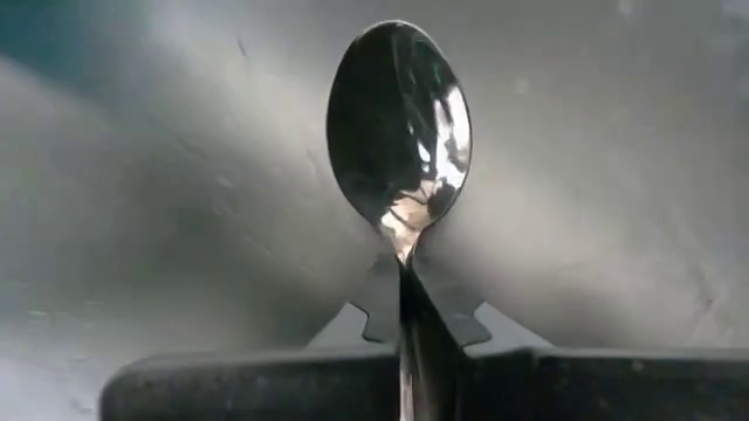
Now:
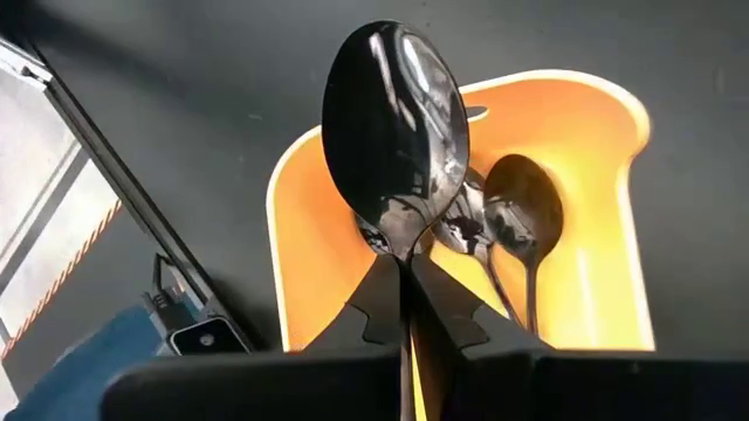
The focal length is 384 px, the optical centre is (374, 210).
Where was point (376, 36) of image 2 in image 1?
moved
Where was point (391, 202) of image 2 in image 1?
moved
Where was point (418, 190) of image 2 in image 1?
moved
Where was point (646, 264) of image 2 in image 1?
out of view
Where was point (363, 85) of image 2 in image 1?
moved
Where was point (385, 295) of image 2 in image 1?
on the gripper
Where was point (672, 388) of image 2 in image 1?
on the gripper
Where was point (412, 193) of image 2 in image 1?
moved
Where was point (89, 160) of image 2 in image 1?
out of view
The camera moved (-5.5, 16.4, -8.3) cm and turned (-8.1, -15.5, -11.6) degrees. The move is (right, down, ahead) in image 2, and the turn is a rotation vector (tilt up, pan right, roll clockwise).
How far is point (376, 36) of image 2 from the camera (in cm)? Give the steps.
Match in image 1: it moved, so can't triangulate
Depth by eye: about 10.7 cm
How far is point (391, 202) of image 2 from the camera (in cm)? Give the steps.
Match in image 1: it moved, so can't triangulate
Depth by eye: about 10.9 cm
